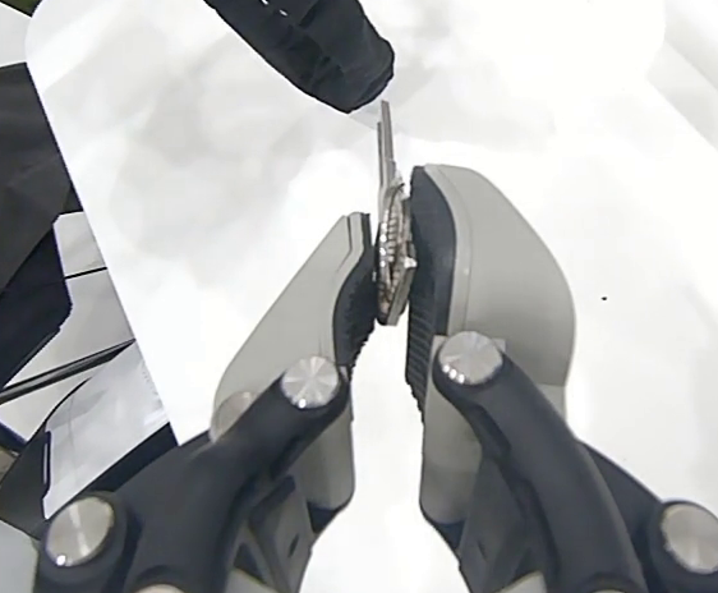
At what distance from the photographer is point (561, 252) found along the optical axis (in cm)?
35.3

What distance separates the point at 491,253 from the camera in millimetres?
98

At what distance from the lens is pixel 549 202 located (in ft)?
1.17

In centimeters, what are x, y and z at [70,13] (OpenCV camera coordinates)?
(-27.7, -26.7, 56.4)

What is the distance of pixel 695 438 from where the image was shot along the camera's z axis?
31.7 centimetres

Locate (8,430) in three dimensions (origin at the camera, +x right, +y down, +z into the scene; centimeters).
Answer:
(-50.5, 19.0, 93.3)

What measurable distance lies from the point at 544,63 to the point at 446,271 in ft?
1.03

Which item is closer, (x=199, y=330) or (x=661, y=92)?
(x=661, y=92)

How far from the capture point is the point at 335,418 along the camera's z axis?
87 mm

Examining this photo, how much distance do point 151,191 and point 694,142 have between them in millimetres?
401

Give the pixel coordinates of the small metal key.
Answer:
[385,202]

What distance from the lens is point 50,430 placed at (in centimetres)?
93.2

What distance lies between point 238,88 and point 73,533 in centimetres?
44.0

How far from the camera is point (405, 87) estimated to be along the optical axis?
403 millimetres

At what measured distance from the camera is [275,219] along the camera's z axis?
0.45m

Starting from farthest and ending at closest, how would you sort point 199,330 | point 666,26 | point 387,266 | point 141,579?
point 199,330
point 666,26
point 387,266
point 141,579

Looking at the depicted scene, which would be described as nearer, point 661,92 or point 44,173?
point 661,92

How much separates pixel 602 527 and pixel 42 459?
1.00 meters
